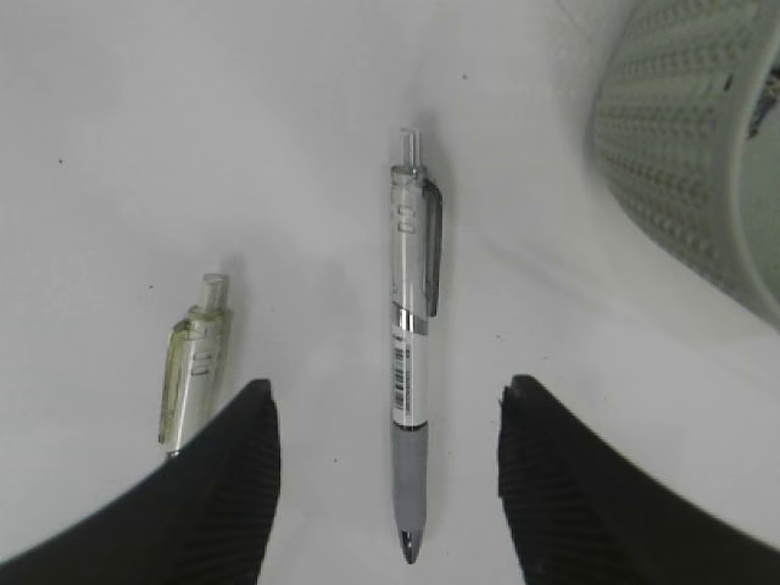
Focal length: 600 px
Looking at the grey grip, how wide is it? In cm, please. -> 1.1
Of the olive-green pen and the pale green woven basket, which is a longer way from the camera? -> olive-green pen
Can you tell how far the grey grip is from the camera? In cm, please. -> 20.0
